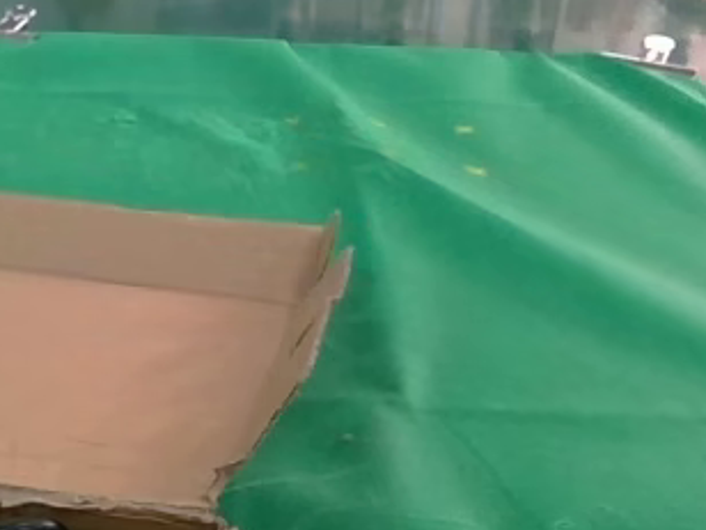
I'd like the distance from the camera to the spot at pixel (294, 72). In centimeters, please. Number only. 65.1
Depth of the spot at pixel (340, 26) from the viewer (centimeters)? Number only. 285.9
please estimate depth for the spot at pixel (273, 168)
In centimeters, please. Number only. 52.9
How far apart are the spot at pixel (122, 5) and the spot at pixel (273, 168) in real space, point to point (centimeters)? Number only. 266.5
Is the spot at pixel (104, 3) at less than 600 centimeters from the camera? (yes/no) yes
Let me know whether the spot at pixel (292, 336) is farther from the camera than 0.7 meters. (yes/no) no
